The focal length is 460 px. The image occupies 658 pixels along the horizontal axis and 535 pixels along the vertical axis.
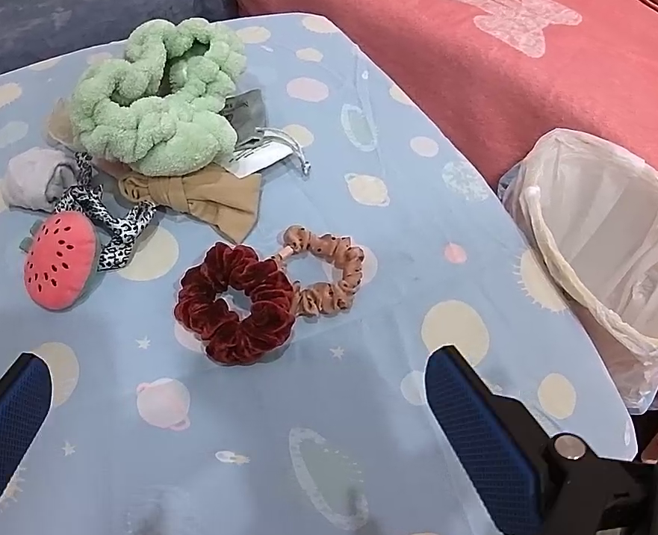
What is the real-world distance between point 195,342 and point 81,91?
0.188 m

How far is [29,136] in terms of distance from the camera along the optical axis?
39.8cm

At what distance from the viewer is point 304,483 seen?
0.256 meters

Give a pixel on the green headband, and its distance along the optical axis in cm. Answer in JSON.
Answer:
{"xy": [151, 99], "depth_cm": 29.2}

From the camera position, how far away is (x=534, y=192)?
383 millimetres

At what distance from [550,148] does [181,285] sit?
37.8cm

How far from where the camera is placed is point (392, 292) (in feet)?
1.104

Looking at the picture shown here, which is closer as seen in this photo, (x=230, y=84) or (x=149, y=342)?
(x=149, y=342)

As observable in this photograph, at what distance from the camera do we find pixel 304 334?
31.1 centimetres

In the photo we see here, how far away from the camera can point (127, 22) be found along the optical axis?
65.3 cm

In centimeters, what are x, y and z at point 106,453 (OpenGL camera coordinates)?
(-13.1, -12.1, -24.6)

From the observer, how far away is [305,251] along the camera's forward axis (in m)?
0.349

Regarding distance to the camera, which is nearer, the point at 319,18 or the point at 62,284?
the point at 62,284

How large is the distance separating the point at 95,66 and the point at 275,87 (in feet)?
0.767

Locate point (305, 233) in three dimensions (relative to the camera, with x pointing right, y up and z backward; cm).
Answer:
(-1.7, 2.5, -34.0)

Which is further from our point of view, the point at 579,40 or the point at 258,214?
the point at 579,40

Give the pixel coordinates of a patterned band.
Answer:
(113, 219)

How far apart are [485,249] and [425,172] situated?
9.4 centimetres

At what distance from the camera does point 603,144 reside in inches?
17.03
